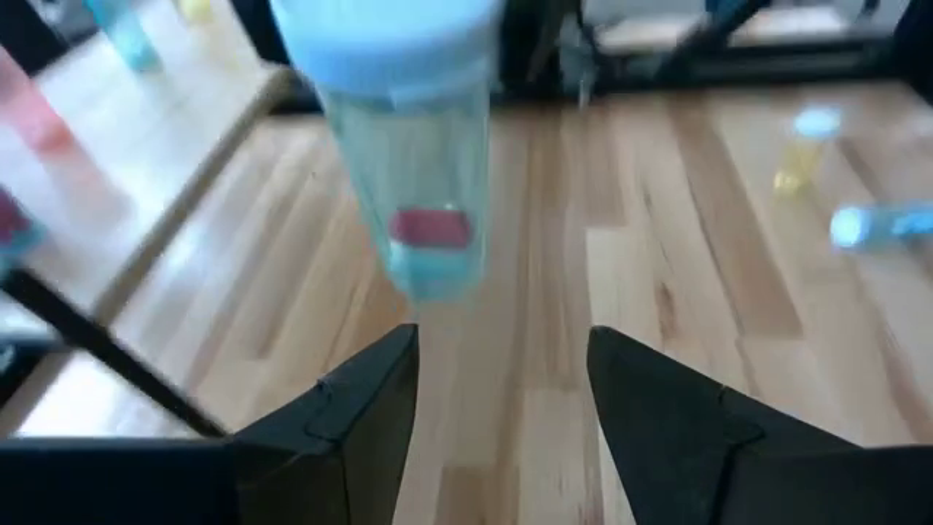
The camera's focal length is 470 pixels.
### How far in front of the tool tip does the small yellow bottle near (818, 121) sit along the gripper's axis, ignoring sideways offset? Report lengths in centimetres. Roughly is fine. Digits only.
26

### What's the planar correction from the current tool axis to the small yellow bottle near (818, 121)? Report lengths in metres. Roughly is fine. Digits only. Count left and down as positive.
(-0.24, -0.04)

